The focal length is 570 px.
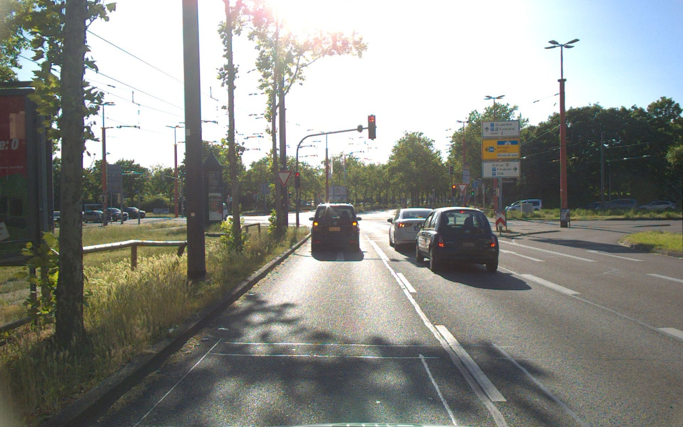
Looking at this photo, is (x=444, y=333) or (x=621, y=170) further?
(x=621, y=170)

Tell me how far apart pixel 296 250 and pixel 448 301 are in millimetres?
11044

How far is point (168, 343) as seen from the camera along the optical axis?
5.93 m

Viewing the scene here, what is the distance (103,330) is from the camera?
19.4ft

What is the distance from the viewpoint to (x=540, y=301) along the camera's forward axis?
31.3 feet

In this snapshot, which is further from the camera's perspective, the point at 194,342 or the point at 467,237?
the point at 467,237

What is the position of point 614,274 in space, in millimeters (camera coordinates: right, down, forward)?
(6160, 1411, 13236)

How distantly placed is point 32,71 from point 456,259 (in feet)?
34.0

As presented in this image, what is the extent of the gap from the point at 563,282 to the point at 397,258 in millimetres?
6170

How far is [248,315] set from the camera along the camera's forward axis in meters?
8.18

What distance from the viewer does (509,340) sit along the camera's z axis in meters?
6.73

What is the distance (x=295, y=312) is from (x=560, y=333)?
3.61 m

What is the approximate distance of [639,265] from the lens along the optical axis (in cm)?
1509

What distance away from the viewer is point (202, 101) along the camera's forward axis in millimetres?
10696

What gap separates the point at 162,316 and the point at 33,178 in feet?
6.81

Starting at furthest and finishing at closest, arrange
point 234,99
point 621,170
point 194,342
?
point 621,170 > point 234,99 > point 194,342

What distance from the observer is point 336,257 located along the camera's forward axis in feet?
56.7

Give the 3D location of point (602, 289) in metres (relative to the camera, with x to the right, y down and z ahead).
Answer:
(4.83, 1.44, 10.87)

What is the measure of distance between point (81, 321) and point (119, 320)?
0.57m

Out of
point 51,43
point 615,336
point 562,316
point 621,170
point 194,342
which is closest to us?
point 51,43

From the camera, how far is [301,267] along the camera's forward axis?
1468cm

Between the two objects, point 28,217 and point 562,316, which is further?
point 562,316

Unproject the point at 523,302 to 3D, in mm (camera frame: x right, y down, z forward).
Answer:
(2889, 1440, 9392)
